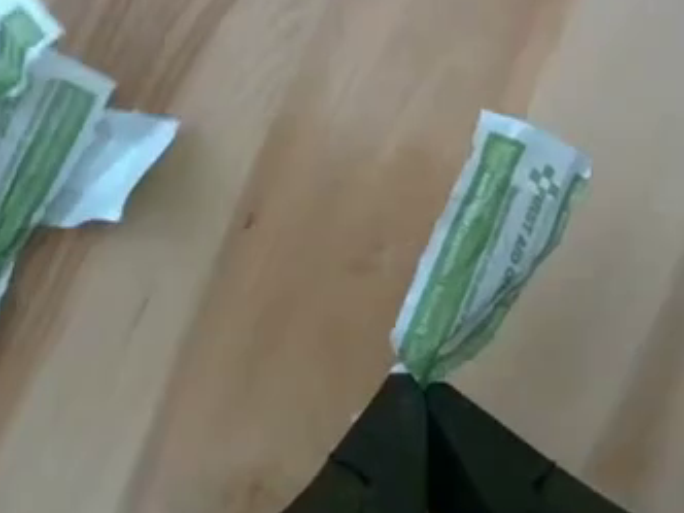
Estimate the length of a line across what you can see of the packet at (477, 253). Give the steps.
Physical size ≈ 1.7 cm
Edges: (432, 235), (531, 276)
Size in the image = √((531 − 432)² + (276 − 235)²) = 107 px
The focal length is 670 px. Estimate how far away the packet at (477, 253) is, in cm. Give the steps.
Depth = focal length × physical size / size in the image = 670 × 1.7 / 107 = 10.6 cm
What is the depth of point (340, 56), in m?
0.119
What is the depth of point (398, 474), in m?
0.072
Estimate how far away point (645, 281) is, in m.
0.135
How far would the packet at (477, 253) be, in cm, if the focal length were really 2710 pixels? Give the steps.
Depth = focal length × physical size / size in the image = 2710 × 1.7 / 107 = 43.1 cm
